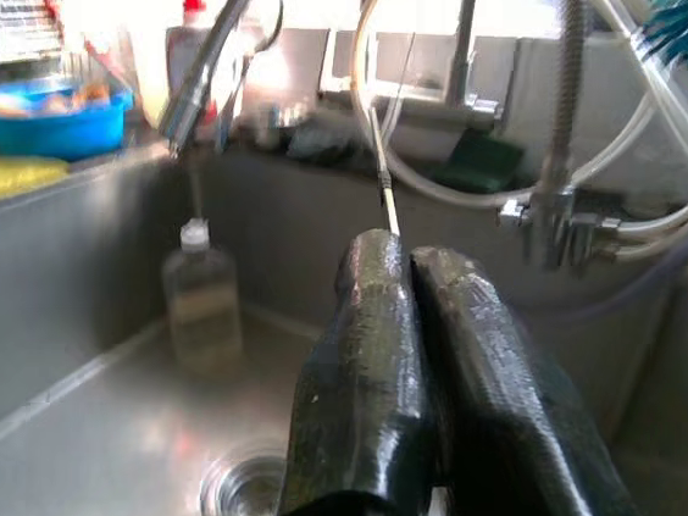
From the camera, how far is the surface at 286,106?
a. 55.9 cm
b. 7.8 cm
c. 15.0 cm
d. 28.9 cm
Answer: a.
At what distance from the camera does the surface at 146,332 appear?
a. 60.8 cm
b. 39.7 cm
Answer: a.
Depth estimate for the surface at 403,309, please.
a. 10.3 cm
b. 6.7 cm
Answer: b.
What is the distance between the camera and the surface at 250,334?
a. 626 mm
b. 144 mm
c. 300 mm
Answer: a.
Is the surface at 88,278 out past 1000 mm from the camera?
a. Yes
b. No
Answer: b.
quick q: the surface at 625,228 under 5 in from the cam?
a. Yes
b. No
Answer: b.
